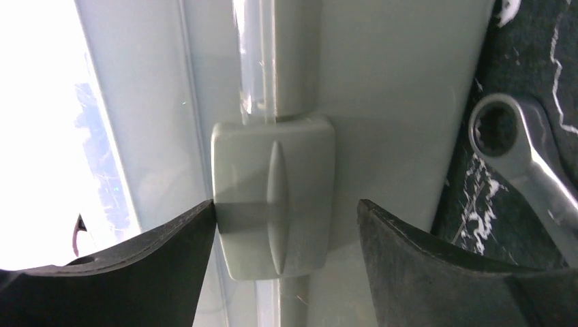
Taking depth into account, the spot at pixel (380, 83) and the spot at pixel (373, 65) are 0.4 inches apart.
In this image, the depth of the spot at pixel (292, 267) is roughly 6.3 inches.
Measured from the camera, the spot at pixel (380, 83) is 5.3 inches away.
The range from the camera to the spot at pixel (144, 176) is 6.3 inches.
